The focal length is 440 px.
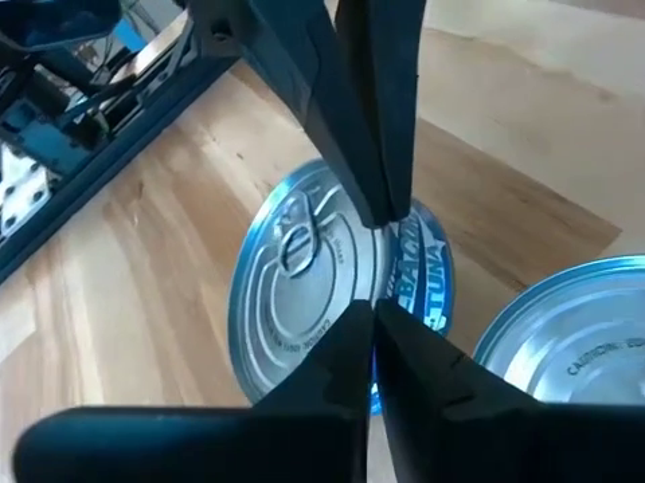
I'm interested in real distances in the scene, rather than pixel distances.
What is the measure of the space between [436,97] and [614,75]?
3.12 inches

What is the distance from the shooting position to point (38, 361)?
27.7cm

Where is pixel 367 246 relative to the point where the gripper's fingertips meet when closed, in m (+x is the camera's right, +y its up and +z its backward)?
(-0.001, 0.019, -0.017)

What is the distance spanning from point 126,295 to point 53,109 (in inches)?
6.27

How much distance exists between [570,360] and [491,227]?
0.07 meters

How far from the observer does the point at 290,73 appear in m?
0.11

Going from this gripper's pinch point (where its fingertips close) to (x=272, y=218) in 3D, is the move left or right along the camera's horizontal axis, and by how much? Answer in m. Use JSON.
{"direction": "left", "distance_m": 0.032}

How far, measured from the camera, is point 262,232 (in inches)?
6.37

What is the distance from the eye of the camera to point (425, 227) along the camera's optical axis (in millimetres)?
127

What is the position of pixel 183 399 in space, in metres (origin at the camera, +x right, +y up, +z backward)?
(-0.065, -0.073, -0.203)

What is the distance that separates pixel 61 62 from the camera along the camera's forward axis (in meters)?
0.33

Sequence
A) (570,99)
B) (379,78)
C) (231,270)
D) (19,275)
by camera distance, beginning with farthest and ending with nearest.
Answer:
(19,275) > (231,270) > (570,99) > (379,78)

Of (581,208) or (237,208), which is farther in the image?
(237,208)

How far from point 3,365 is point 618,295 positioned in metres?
0.35

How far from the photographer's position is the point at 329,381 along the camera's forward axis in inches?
2.52

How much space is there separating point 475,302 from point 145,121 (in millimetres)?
298

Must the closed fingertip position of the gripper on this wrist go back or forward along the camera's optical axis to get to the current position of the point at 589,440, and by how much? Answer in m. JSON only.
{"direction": "back", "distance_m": 0.074}

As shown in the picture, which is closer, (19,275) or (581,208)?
(581,208)

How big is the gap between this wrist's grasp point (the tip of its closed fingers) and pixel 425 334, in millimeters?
28

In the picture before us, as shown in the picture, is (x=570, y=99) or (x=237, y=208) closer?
(x=570, y=99)

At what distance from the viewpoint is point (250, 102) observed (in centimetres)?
31.4

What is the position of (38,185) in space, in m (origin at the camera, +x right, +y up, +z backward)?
(-0.231, 0.045, -0.359)

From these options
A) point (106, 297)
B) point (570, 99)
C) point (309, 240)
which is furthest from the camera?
point (106, 297)

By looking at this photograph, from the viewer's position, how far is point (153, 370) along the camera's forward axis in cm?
22.2

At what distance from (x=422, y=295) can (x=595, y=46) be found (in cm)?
16.0

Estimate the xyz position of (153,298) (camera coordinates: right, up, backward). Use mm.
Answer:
(-97, -33, -252)

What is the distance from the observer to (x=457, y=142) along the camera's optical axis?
0.660 feet
